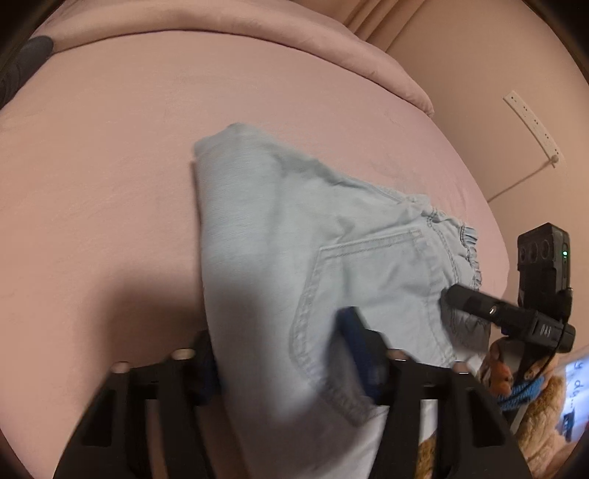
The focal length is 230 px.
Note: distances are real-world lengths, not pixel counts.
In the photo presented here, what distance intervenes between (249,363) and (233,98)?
0.228 metres

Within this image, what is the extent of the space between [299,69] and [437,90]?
114.0 centimetres

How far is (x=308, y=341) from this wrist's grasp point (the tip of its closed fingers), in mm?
27

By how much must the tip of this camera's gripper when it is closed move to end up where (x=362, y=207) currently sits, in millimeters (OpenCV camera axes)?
(50, -69, 32)

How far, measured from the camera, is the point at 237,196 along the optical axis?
116 mm

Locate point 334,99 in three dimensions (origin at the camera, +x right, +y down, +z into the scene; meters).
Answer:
(0.058, -0.230, 0.281)

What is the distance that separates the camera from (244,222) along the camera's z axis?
112 mm

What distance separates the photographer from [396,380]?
0.066 meters

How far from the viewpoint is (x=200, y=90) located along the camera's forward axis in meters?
0.172

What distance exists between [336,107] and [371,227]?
0.708ft

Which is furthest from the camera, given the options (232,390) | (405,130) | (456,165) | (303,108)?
(456,165)

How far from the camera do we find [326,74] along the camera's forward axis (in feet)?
1.121

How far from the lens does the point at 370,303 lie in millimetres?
131

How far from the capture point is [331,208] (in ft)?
0.493

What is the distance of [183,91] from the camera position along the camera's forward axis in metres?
0.163

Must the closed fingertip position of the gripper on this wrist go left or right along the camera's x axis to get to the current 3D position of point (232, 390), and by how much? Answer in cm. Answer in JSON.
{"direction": "left", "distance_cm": 2.7}

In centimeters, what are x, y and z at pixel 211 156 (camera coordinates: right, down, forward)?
(-5.1, -5.9, 12.4)

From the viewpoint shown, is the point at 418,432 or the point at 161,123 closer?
the point at 418,432

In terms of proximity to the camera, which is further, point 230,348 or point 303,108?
point 303,108

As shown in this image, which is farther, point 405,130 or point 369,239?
point 405,130

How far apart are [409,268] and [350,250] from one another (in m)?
0.054

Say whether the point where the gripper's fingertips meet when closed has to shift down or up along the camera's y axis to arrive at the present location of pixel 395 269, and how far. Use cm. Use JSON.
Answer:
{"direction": "up", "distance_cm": 2.4}

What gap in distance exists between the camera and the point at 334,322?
0.116 m

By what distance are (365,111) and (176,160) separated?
318 millimetres

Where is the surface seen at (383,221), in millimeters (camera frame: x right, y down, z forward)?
(67, -25, 164)

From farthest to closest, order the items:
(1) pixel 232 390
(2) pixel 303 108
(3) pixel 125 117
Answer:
(2) pixel 303 108
(3) pixel 125 117
(1) pixel 232 390

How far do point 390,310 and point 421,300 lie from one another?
0.038 metres
